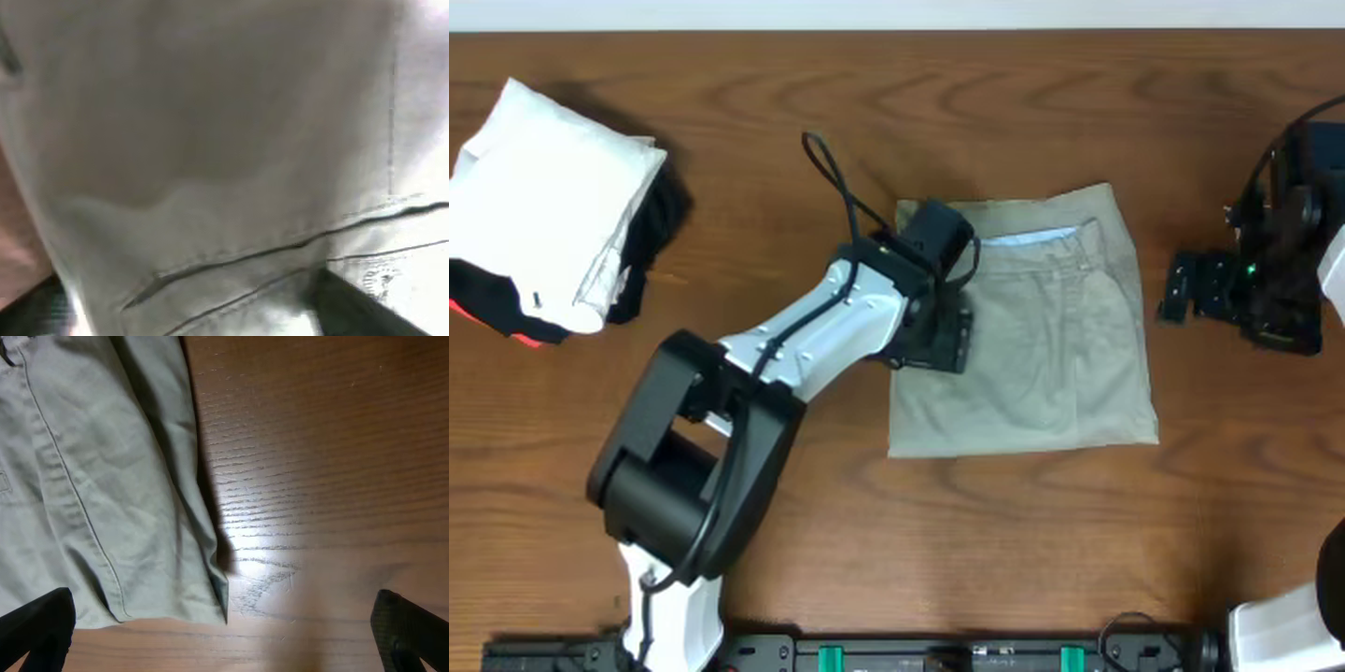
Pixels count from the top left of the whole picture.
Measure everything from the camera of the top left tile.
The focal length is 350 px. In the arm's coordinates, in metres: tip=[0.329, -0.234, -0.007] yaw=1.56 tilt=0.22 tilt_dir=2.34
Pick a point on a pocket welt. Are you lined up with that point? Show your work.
Pocket welt: pixel (216, 287)
Spot straight below the gripper: (186, 285)
Offset right in the image ≈ 0.008 m
Offset up in the image ≈ -0.001 m
Image right, in the arm's axes = (cos(yaw), sin(yaw)) = (cos(1.56), sin(1.56)) = (0.011, 1.000)
Image up, in the arm's axes = (-sin(yaw), cos(yaw)) = (-1.000, 0.011)
Move = offset right * image right + offset up * image up = 0.008 * (0.011, 1.000) + (-0.001) * (-1.000, 0.011) = (0.001, 0.008) m
Goal = tip + move = (0.329, -0.234) + (0.001, 0.008) = (0.330, -0.226) m
Distance to move = sqrt(0.001^2 + 0.008^2) = 0.008 m
Lined up (within 0.02 m)? 0.008 < 0.02, so yes
